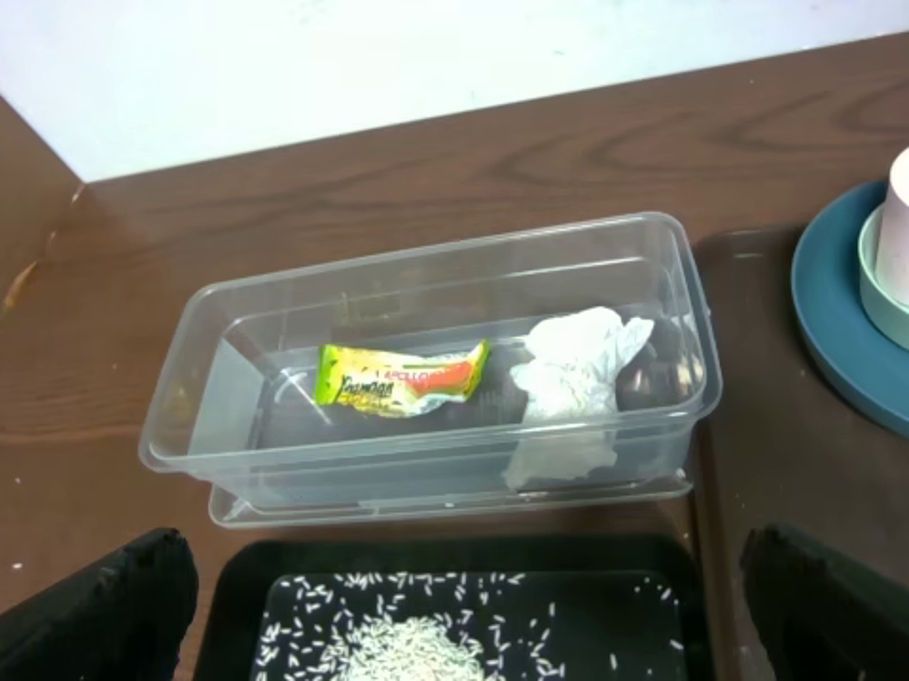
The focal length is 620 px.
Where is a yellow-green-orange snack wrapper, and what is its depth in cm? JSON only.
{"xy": [391, 384], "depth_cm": 42.6}
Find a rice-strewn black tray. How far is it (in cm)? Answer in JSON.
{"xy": [631, 617], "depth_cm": 32.9}
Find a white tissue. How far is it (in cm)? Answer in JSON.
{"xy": [584, 343], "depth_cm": 39.5}
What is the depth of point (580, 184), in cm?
52.9
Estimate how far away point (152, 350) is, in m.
0.55
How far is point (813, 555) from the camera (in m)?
0.08
